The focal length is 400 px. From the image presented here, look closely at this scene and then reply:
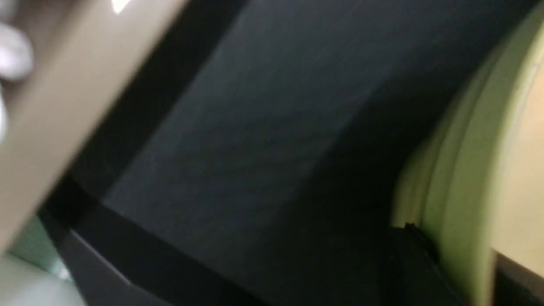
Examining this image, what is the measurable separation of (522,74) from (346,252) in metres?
0.15

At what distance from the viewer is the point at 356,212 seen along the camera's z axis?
0.21m

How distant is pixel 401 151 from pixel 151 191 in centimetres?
12.9

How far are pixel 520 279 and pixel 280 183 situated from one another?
5.00 inches

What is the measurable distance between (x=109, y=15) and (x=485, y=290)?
0.10 meters

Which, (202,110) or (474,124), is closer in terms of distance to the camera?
(474,124)

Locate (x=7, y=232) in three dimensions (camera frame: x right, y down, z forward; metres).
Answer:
(-0.065, 0.020, 0.097)

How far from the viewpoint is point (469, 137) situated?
0.315 feet

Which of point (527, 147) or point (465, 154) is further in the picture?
point (527, 147)

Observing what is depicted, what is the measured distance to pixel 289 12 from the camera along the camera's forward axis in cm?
18.5

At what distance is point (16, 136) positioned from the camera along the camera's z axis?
3.66 inches

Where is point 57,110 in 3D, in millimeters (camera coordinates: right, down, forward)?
(-49, -10, 92)

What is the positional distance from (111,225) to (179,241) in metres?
0.03

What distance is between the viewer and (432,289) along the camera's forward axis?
0.279 feet

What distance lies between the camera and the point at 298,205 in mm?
208

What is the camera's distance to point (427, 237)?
0.350 ft

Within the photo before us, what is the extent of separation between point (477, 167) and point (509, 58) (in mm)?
29

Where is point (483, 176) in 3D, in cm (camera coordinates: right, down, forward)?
(4.6, 0.5, 8.7)

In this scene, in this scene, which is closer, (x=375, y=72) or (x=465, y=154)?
(x=465, y=154)

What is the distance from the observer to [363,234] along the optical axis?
0.22 meters

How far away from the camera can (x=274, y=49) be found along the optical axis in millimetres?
188
